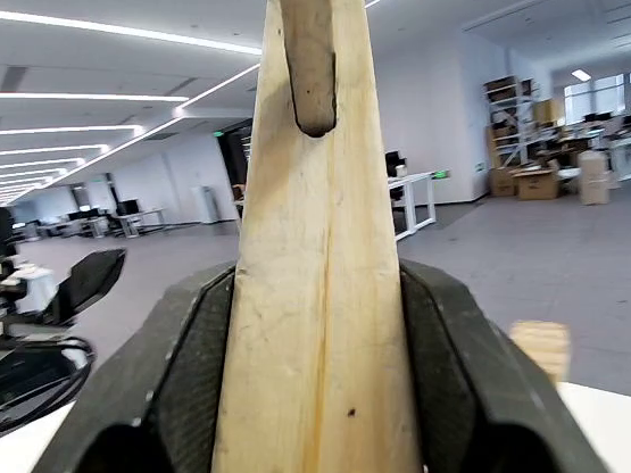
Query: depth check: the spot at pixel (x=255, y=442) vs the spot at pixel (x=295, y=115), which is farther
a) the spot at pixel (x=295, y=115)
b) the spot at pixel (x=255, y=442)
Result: a
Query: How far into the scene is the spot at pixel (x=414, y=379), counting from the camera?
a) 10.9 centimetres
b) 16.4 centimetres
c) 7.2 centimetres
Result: c
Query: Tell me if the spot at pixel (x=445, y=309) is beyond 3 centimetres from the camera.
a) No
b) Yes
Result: b
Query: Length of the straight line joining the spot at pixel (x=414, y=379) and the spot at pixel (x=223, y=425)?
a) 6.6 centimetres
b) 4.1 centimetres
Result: b
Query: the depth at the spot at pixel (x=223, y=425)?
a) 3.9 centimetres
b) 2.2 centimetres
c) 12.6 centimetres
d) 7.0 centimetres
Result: d
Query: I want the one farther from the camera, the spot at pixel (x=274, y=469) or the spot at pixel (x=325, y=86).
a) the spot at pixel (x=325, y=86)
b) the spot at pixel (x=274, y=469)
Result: a
